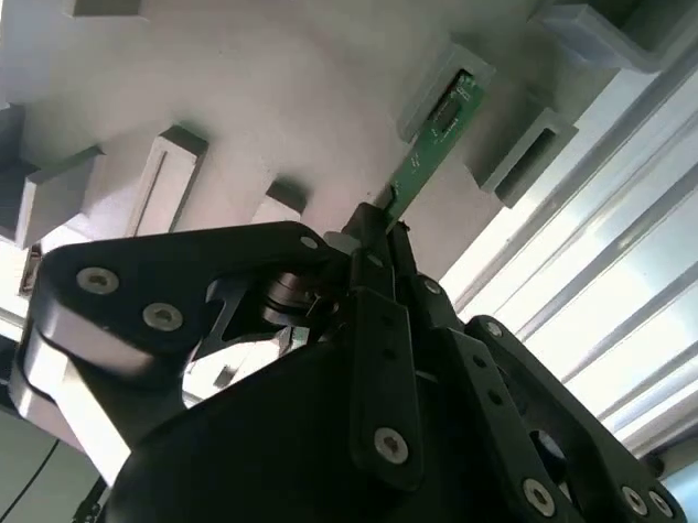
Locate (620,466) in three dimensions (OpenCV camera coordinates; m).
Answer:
(0.055, 0.042, 0.088)

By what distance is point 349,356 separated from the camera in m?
0.084

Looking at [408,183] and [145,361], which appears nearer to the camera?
[145,361]

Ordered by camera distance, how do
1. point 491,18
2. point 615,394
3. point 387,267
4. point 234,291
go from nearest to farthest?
point 234,291 → point 387,267 → point 491,18 → point 615,394

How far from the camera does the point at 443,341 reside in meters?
0.102

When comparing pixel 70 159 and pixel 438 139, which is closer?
pixel 438 139

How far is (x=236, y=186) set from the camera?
0.188 metres

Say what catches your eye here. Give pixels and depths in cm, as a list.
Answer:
- grey holder plate [272, 95]: 16.8 cm

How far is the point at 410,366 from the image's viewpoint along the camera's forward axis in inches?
3.37

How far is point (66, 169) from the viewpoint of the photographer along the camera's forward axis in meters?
0.169

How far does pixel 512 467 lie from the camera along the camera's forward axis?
70 mm

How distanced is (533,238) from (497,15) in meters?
0.096

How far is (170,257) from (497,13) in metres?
0.137

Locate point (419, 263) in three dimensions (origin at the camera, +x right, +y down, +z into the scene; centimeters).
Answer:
(3.3, 0.1, 20.3)

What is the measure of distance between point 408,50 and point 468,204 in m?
0.067

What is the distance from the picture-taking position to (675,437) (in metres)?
0.255

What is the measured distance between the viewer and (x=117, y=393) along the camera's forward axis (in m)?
0.070

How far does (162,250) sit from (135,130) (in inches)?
4.56
